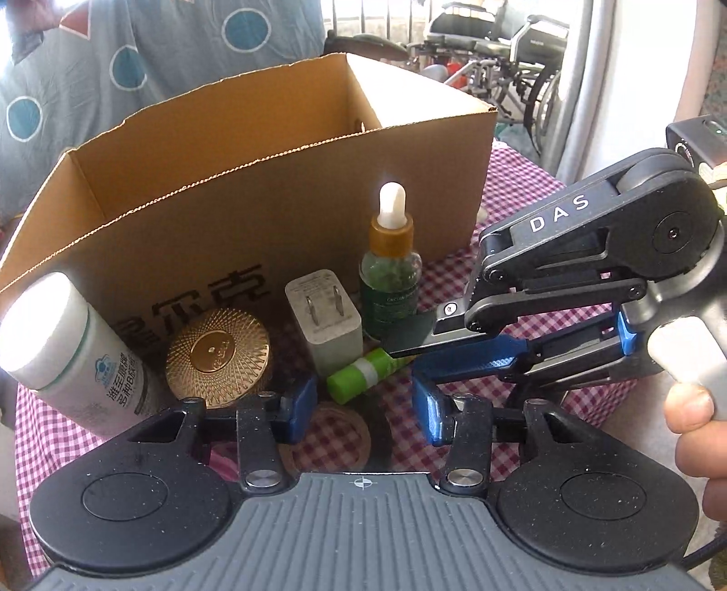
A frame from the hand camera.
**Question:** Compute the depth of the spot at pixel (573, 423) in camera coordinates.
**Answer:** From the look of it, the spot at pixel (573, 423) is 7.6 centimetres from the camera.

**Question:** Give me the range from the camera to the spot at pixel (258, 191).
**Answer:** In camera coordinates, the spot at pixel (258, 191) has a depth of 13.1 centimetres.

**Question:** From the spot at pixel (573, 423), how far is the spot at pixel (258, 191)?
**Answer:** Measured in 3D, the distance from the spot at pixel (573, 423) to the spot at pixel (258, 191) is 13.8 centimetres.

